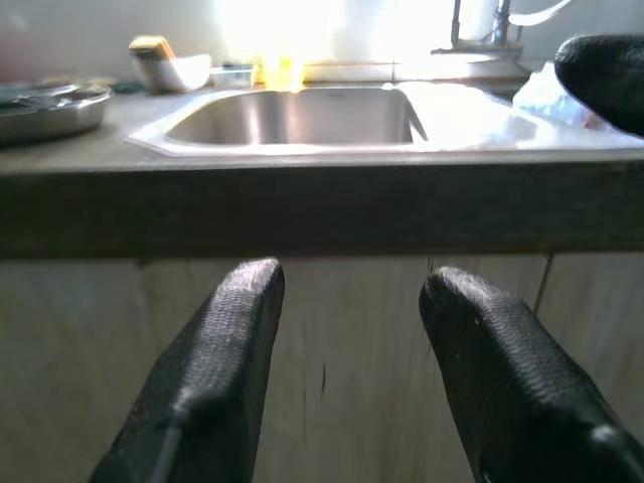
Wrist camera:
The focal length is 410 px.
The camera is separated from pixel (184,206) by 33.5 cm.
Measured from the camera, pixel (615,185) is 32.4 cm away.
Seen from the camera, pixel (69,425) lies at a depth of 50.6 cm.
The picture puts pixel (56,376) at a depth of 46.2 cm.
